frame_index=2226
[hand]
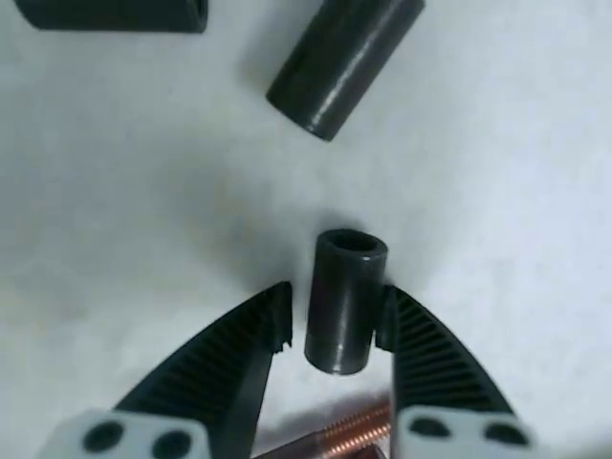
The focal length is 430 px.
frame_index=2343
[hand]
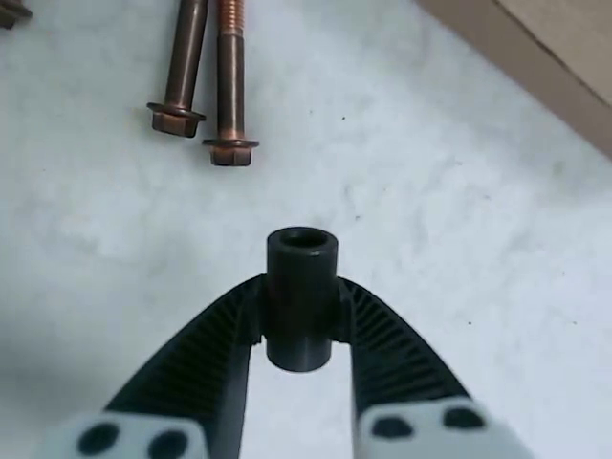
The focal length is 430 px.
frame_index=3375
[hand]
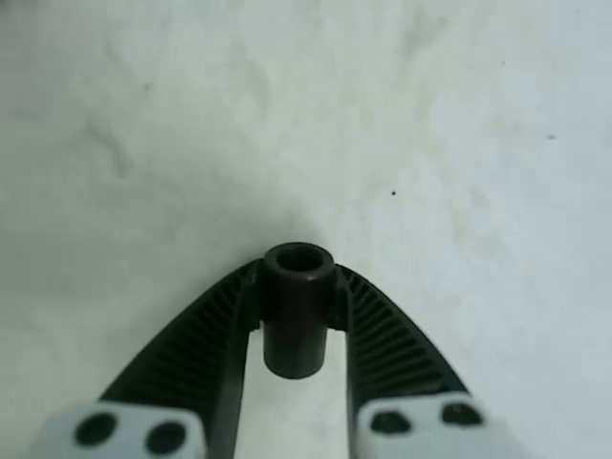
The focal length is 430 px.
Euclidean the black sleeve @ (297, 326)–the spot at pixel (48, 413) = 8.1 cm
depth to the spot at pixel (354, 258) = 13.0 cm
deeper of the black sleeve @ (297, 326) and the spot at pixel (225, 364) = the black sleeve @ (297, 326)
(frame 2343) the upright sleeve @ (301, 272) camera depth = 11.2 cm
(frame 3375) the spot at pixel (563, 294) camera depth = 14.1 cm
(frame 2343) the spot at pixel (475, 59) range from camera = 16.7 cm
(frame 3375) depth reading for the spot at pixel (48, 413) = 12.8 cm
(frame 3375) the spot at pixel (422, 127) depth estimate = 12.5 cm
